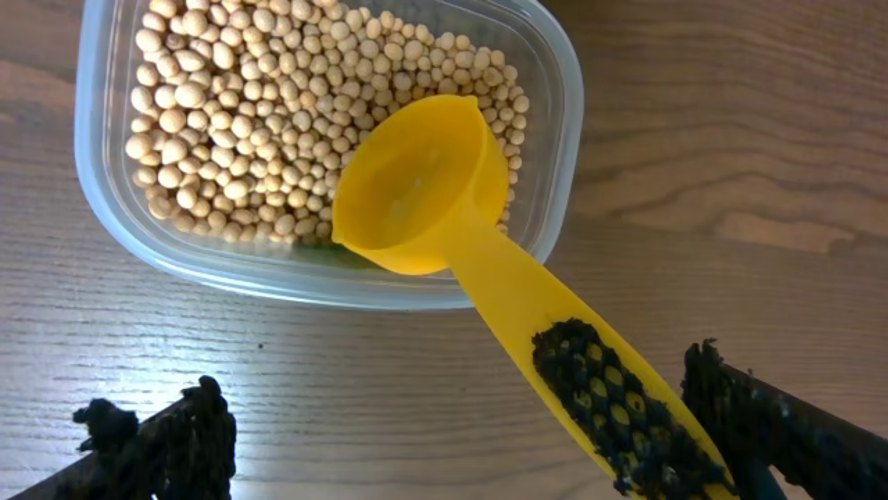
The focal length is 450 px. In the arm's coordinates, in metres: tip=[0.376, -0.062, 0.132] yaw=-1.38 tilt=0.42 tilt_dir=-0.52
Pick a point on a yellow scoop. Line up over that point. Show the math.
Yellow scoop: at (403, 167)
Where the gripper would land: (362, 285)
Error right in the picture ≈ 0.008 m
Error up in the picture ≈ 0.056 m
Picture right, in the arm's axes = (cos(yaw), sin(yaw)) = (cos(-1.38), sin(-1.38)) = (0.190, -0.982)
Picture up, in the arm's axes = (-sin(yaw), cos(yaw)) = (0.982, 0.190)
Move = error right × picture right + error up × picture up = 0.008 × (0.190, -0.982) + 0.056 × (0.982, 0.190) = (0.057, 0.003) m
New position = tip + move = (0.376, -0.062) + (0.057, 0.003) = (0.433, -0.059) m
Distance to move = √(0.057² + 0.003²) = 0.057 m
Lined up to begin with (within 0.02 m)? 0.057 ≥ 0.02, so no
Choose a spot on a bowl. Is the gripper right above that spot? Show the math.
Bowl: at (315, 275)
Where the gripper would land: (362, 285)
Error right in the picture ≈ -0.023 m
Error up in the picture ≈ 0.019 m
Picture right, in the arm's axes = (cos(yaw), sin(yaw)) = (cos(-1.38), sin(-1.38)) = (0.190, -0.982)
Picture up, in the arm's axes = (-sin(yaw), cos(yaw)) = (0.982, 0.190)
Move = error right × picture right + error up × picture up = -0.023 × (0.190, -0.982) + 0.019 × (0.982, 0.190) = (0.014, 0.026) m
New position = tip + move = (0.376, -0.062) + (0.014, 0.026) = (0.390, -0.036) m
Distance to move = √(0.014² + 0.026²) = 0.030 m
Lined up (within 0.02 m)? 0.030 ≥ 0.02, so no
